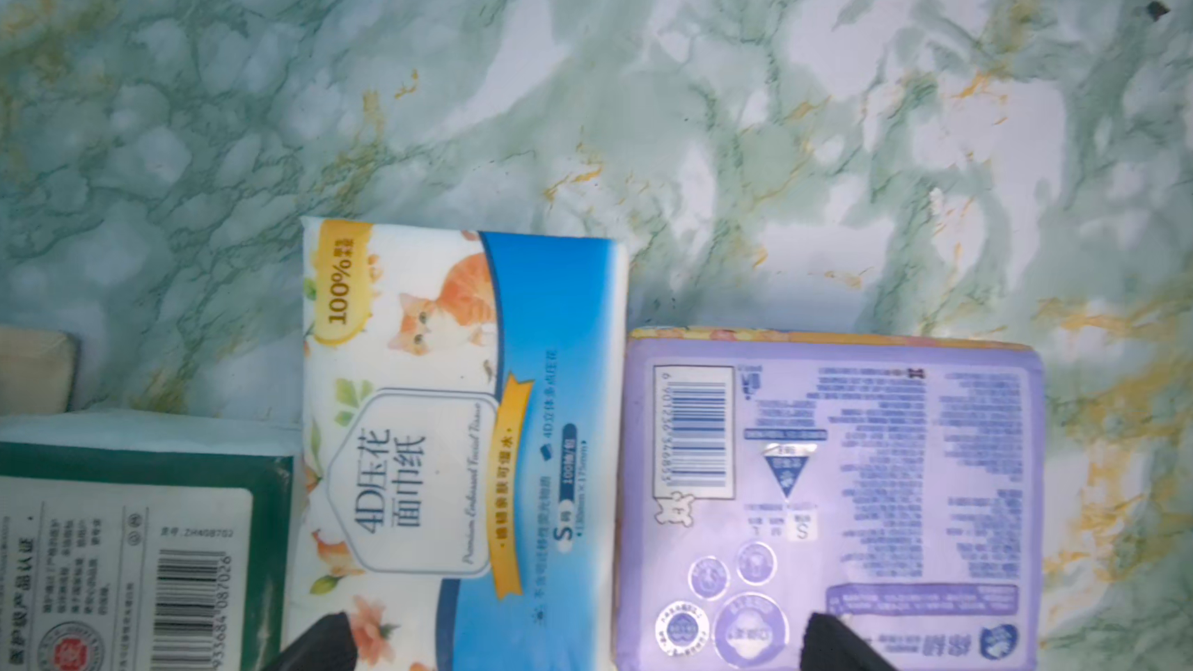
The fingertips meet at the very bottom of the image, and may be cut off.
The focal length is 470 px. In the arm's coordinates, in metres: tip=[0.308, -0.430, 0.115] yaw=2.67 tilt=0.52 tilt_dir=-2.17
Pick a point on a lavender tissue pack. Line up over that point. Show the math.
Lavender tissue pack: at (832, 503)
Where the gripper would land: (558, 568)
Gap right in the picture: about 0.082 m
Gap up in the picture: about 0.017 m
Picture right, in the arm's axes = (cos(yaw), sin(yaw)) = (cos(2.67), sin(2.67)) = (-0.891, 0.454)
Picture up, in the arm's axes = (-sin(yaw), cos(yaw)) = (-0.454, -0.891)
Move = gap right * picture right + gap up * picture up = 0.082 * (-0.891, 0.454) + 0.017 * (-0.454, -0.891) = (-0.081, 0.022) m
Target = tip + move = (0.308, -0.430) + (-0.081, 0.022) = (0.227, -0.408) m
Distance to move = sqrt((-0.081)^2 + 0.022^2) = 0.084 m
Lined up before moving (within 0.02 m)? 0.084 >= 0.02, so no
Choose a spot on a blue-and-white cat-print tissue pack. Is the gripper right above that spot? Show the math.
Blue-and-white cat-print tissue pack: at (463, 475)
Where the gripper would land: (558, 568)
Gap right in the picture: about -0.027 m
Gap up in the picture: about 0.026 m
Picture right, in the arm's axes = (cos(yaw), sin(yaw)) = (cos(2.67), sin(2.67)) = (-0.891, 0.454)
Picture up, in the arm's axes = (-sin(yaw), cos(yaw)) = (-0.454, -0.891)
Move = gap right * picture right + gap up * picture up = -0.027 * (-0.891, 0.454) + 0.026 * (-0.454, -0.891) = (0.012, -0.035) m
Target = tip + move = (0.308, -0.430) + (0.012, -0.035) = (0.320, -0.465) m
Distance to move = sqrt(0.012^2 + (-0.035)^2) = 0.037 m
Lined up (within 0.02 m)? 0.037 >= 0.02, so no
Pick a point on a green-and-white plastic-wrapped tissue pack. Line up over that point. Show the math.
Green-and-white plastic-wrapped tissue pack: at (124, 577)
Where the gripper would land: (558, 568)
Gap right in the picture: about -0.122 m
Gap up in the picture: about -0.001 m
Picture right, in the arm's axes = (cos(yaw), sin(yaw)) = (cos(2.67), sin(2.67)) = (-0.891, 0.454)
Picture up, in the arm's axes = (-sin(yaw), cos(yaw)) = (-0.454, -0.891)
Move = gap right * picture right + gap up * picture up = -0.122 * (-0.891, 0.454) + (-0.001) * (-0.454, -0.891) = (0.109, -0.054) m
Target = tip + move = (0.308, -0.430) + (0.109, -0.054) = (0.417, -0.484) m
Distance to move = sqrt(0.109^2 + (-0.054)^2) = 0.122 m
Lined up before moving (within 0.02 m)? 0.122 >= 0.02, so no
